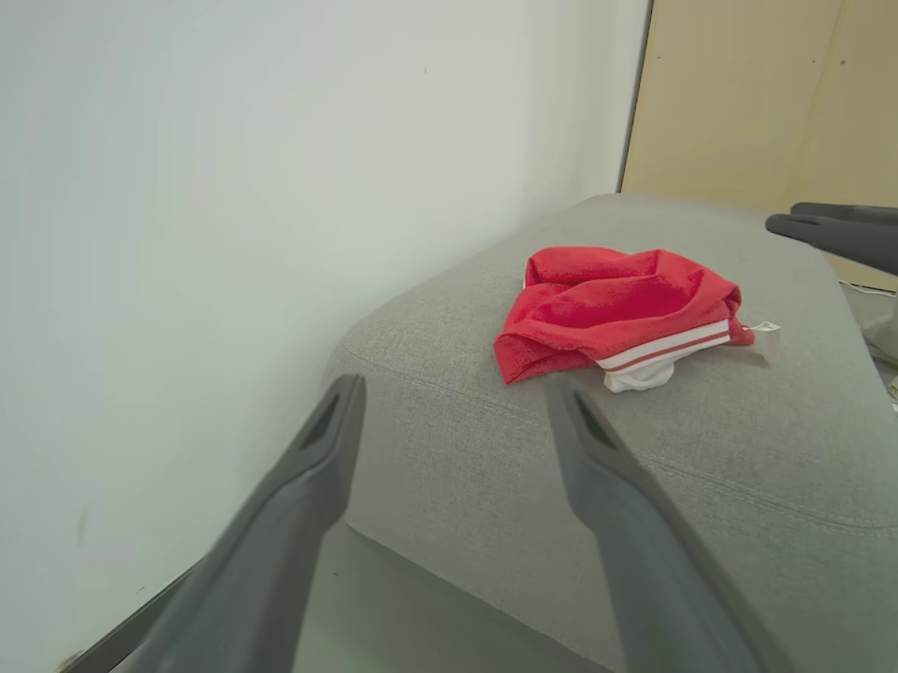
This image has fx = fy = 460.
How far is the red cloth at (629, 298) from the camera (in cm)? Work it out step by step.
Physical span ≈ 17.8 cm
Edges: (507, 319), (730, 282)
Span in the image = √((730 - 507)² + (319 - 282)²) = 226 px
Distance from the camera = focal length × physical span / span in the image = 460 × 17.8 / 226 = 36.2 cm
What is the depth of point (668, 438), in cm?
33.2
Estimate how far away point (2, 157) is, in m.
0.287
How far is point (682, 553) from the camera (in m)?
0.068
